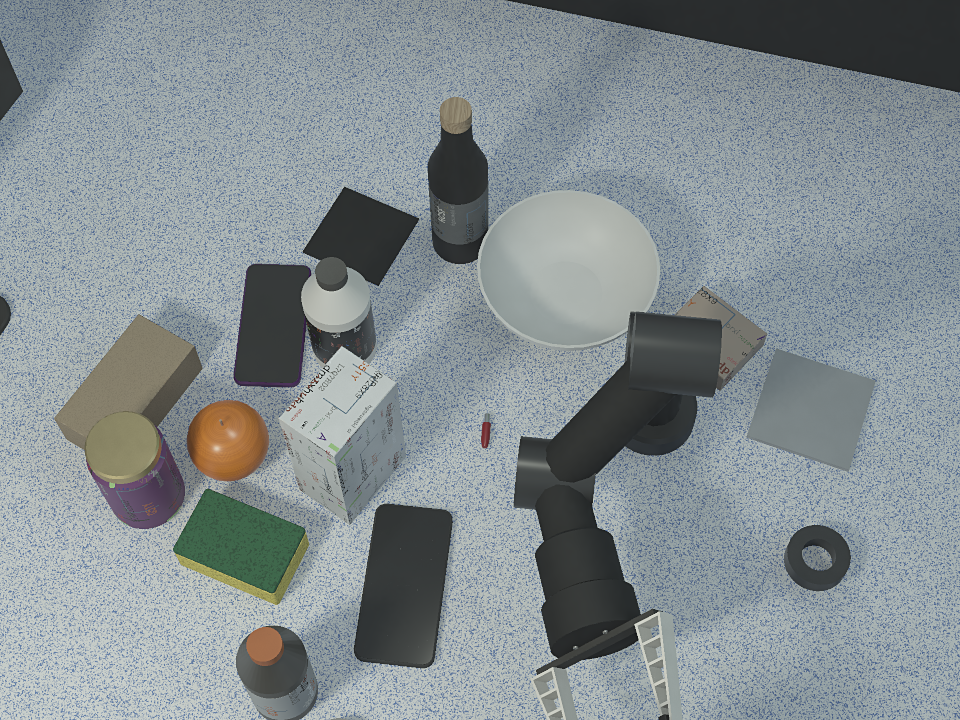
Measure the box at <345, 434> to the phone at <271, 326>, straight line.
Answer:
0.27 m
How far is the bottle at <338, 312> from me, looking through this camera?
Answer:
1.48 m
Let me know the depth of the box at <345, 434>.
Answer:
1.37 m
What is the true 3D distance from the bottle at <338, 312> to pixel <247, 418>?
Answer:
0.13 m
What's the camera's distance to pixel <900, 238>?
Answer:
1.65 m
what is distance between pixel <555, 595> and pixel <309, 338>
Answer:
0.43 m
